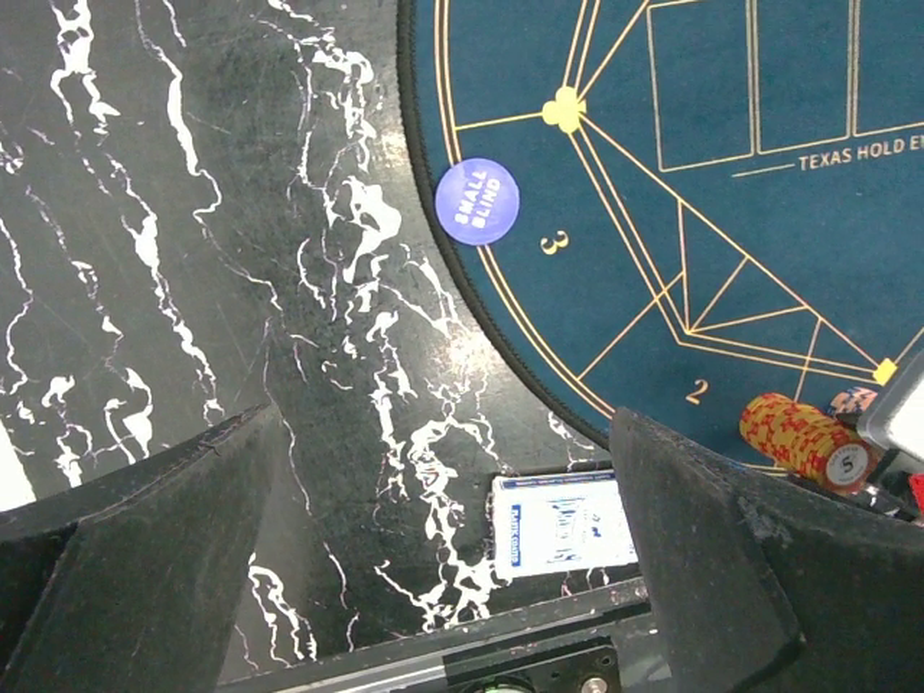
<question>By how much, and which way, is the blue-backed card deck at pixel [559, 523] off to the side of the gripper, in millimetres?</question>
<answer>72 mm right.</answer>
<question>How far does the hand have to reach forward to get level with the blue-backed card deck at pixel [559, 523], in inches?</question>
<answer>About 2.7 in.</answer>
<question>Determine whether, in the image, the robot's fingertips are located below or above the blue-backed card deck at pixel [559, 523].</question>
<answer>Above.</answer>
